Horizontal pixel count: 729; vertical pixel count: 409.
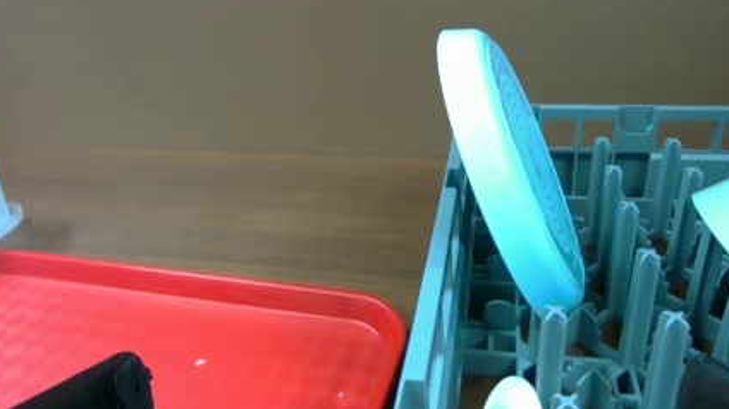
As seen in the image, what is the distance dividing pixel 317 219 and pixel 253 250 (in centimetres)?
6.8

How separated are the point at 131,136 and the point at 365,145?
1.005 feet

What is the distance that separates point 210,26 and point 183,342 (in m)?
0.377

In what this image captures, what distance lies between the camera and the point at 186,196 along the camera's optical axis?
0.603 meters

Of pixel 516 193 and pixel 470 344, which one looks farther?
pixel 470 344

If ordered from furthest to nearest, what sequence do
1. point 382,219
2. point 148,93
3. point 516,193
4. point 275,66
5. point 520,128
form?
1. point 148,93
2. point 275,66
3. point 382,219
4. point 520,128
5. point 516,193

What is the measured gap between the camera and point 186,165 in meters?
0.673

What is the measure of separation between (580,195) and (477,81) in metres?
0.262

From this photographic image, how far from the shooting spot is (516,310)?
14.25 inches

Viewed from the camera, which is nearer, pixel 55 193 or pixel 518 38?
pixel 518 38

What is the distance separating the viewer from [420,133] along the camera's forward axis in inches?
24.47

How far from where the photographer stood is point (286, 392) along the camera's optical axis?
34.5 centimetres

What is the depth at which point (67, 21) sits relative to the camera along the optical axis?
67.3 centimetres

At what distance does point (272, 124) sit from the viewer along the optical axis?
2.187 feet

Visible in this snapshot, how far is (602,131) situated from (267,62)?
0.367 metres

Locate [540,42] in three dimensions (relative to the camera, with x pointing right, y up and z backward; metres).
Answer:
(0.178, 0.164, -0.540)

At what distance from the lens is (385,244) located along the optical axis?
48.5 cm

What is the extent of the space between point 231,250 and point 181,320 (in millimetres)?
97

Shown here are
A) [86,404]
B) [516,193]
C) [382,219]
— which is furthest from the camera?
[382,219]

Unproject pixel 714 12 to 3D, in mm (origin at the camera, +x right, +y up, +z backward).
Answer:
(329, 180, -486)

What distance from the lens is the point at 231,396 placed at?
0.347m

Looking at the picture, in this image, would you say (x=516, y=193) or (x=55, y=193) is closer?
(x=516, y=193)

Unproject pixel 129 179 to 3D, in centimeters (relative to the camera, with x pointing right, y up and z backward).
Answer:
(-26.2, 2.9, -65.2)
